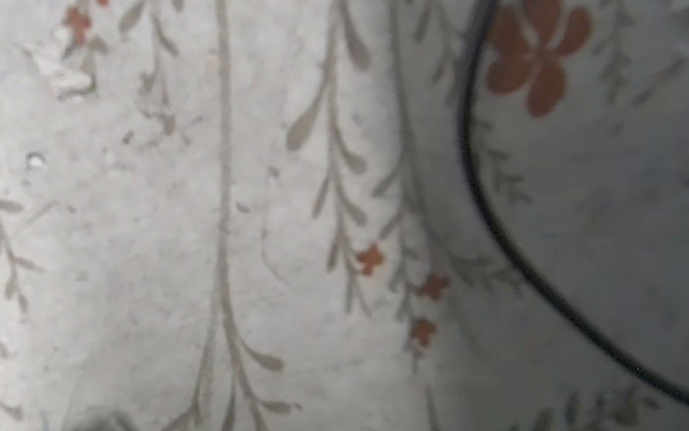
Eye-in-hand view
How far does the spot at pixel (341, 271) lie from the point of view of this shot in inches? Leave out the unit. 3.4
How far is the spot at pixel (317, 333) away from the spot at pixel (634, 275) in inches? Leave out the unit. 1.8
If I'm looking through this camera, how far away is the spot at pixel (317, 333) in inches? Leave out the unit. 3.4
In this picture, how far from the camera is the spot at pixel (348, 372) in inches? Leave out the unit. 3.5
